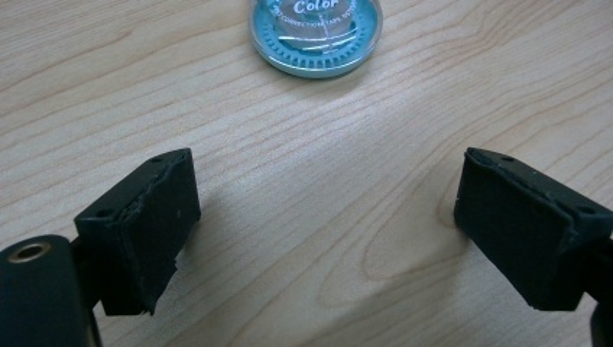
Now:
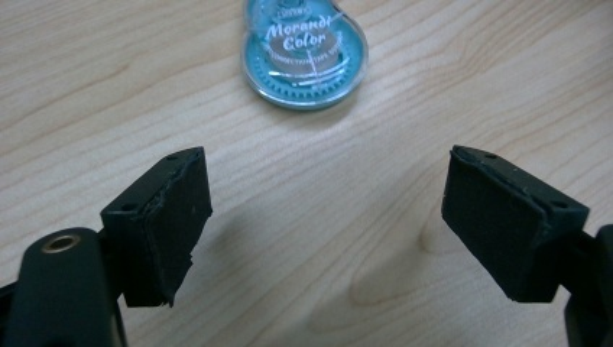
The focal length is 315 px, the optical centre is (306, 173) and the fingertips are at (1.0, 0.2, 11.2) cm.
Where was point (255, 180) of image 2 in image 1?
[262, 147]
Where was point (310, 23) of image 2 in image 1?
out of view
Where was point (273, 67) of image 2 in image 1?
[283, 32]
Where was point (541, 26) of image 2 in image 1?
[562, 1]
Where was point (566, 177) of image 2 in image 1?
[592, 151]
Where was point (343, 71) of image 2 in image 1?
[356, 38]
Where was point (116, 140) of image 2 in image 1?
[115, 106]
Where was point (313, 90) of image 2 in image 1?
[324, 57]
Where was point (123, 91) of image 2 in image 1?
[125, 58]
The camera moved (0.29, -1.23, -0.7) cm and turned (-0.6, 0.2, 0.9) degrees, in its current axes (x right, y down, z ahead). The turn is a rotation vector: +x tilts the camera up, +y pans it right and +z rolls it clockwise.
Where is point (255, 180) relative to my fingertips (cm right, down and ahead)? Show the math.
Match in image 1: (262, 147)
Lens distortion: small
Corrected for the turn = (262, 147) rotated by (0.6, -0.2, -0.9) degrees = (260, 144)
Parallax in y = 144 - 180 = -36 px
Pixels from centre = 144 - 173 = -29 px
Depth = (focal length × move down - pixels from centre × move ahead) / parallax = (315 × (-1.23) - (-29) × (-0.7)) / (-36) = (-387.45 - 20.3) / (-36) = -407.75 / (-36) = 11.3 cm
Right of the camera = (x - centre x) × depth / focal length = (255 - 306) × 11.3 / 315 = -1.8 cm
Down from the camera = (y - centre y) × depth / focal length = (180 - 173) × 11.3 / 315 = 0.3 cm
Offset = (right, down, depth) - fingertips = (-1.8, 0.3, 11.3) - (1.0, 0.2, 11.2) = (-2.8, 0.1, 0.1) cm
Between the fingers? maybe
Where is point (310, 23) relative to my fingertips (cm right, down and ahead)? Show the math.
Match in image 1: out of view, so can't triangulate
Depth by eye ≈ 12.8 cm
Right of the camera = (x - centre x) × depth / focal length = (310 - 306) × 12.8 / 315 = 0.2 cm
Down from the camera = (y - centre y) × depth / focal length = (23 - 173) × 12.8 / 315 = -6.1 cm
Offset = (right, down, depth) - fingertips = (0.2, -6.1, 12.8) - (1.0, 0.2, 11.2) = (-0.8, -6.3, 1.6) cm
Between the fingers? no
